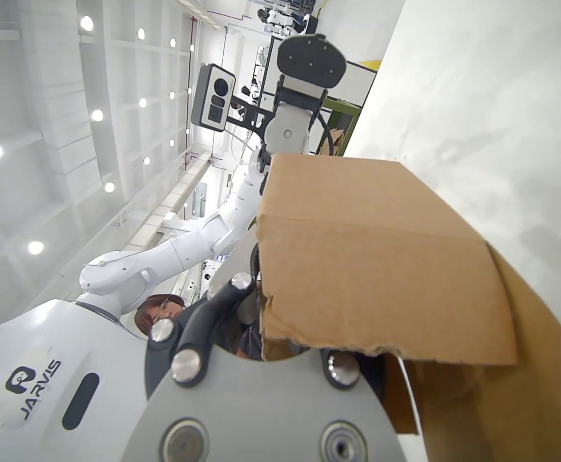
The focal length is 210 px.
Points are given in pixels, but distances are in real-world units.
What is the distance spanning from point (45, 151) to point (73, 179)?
0.628m

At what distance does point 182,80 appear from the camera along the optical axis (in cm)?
630.3

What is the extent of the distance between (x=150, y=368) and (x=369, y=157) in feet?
1.452

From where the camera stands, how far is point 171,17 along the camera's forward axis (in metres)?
5.113

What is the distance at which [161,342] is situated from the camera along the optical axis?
0.069m

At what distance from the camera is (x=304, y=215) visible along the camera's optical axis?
7.6 cm

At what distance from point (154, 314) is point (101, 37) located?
5.489 meters

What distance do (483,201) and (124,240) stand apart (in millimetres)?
6148

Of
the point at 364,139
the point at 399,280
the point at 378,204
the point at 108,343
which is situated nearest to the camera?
the point at 399,280

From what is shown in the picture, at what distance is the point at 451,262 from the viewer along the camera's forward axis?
0.207 ft

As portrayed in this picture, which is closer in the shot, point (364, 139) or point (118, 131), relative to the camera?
point (364, 139)

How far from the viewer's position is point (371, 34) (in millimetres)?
1817

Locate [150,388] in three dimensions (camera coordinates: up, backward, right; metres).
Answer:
(-0.048, -0.059, -0.035)

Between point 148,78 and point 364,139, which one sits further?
point 148,78

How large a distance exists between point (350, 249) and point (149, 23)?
23.289 ft

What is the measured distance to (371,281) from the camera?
60mm

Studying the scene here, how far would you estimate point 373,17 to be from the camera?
1.812 meters

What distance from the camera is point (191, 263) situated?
1.646 ft

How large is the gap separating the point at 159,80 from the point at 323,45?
7.057 m

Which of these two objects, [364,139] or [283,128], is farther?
[364,139]

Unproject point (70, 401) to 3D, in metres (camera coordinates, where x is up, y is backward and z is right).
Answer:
(-0.235, -0.246, -0.264)

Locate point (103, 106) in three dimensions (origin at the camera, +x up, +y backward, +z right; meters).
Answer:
(2.449, -4.111, -3.459)

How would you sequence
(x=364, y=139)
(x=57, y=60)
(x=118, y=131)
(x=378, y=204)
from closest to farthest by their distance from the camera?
1. (x=378, y=204)
2. (x=364, y=139)
3. (x=57, y=60)
4. (x=118, y=131)
